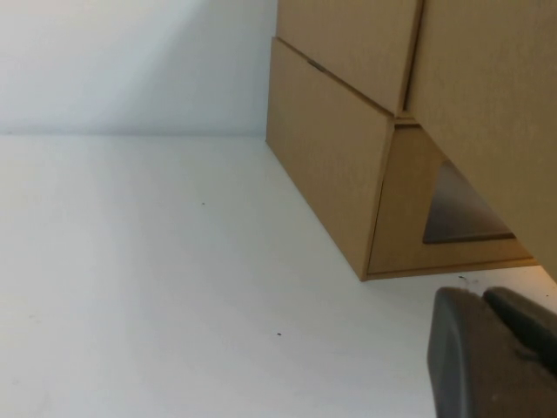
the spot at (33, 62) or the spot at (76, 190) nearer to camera the spot at (76, 190)
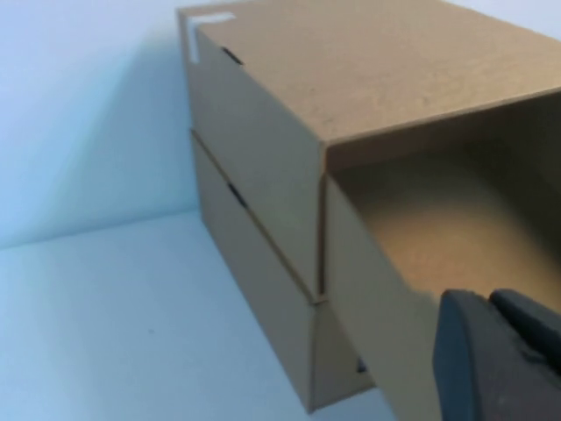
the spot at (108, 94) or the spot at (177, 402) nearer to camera the spot at (177, 402)
